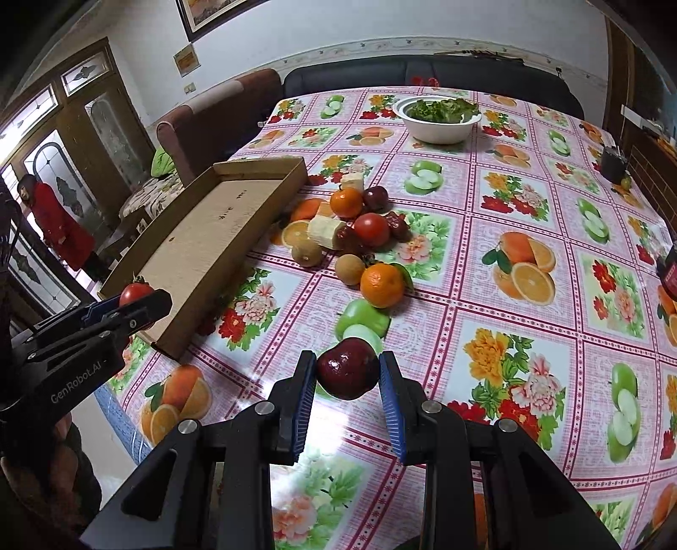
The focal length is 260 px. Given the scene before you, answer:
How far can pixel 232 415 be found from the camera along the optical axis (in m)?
0.172

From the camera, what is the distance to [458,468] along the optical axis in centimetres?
4.8

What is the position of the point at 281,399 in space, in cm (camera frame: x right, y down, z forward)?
(-2.1, 3.6, 8.0)

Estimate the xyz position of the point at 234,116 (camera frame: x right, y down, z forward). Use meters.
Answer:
(-0.680, -1.072, 1.232)

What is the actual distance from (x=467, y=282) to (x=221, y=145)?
1590 millimetres

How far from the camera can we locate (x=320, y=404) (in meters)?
0.171

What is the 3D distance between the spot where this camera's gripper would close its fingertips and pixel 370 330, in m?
0.074

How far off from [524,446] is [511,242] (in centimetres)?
23.0

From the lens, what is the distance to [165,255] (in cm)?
31.4

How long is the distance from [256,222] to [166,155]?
2.573m

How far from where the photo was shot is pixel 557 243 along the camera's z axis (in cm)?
21.1

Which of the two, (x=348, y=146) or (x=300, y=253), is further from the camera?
(x=348, y=146)

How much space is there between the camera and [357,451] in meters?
0.146

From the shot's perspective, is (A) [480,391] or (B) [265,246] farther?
(B) [265,246]

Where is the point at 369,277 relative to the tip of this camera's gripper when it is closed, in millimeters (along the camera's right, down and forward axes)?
(17, -47, 65)

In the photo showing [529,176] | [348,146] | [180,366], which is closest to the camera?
[180,366]

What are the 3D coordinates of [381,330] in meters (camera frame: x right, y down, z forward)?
(0.027, 0.030, 0.199)

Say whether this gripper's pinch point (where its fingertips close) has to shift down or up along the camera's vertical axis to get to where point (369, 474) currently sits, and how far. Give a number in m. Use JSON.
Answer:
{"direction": "down", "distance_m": 0.079}

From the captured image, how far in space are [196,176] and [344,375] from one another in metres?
1.533

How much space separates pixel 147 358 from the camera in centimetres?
21.7

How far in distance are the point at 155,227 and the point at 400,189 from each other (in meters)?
0.373

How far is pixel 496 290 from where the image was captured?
7.79 inches

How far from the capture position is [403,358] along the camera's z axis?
182 mm

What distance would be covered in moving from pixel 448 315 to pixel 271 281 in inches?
6.58

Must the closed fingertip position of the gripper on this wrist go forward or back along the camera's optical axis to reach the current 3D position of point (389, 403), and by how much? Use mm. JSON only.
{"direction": "back", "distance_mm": 45}

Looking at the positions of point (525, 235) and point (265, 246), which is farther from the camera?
point (265, 246)

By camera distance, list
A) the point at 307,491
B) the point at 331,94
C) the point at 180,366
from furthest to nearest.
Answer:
the point at 331,94, the point at 180,366, the point at 307,491
